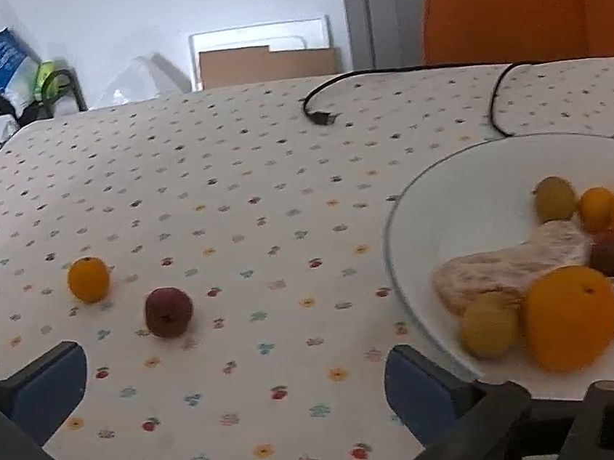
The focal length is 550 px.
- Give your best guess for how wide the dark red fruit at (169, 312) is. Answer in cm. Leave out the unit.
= 2.5
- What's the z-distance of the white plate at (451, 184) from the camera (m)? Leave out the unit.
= 0.271
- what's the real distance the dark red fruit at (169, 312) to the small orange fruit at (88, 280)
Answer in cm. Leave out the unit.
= 6.4
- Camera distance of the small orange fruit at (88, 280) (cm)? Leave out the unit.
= 29.5
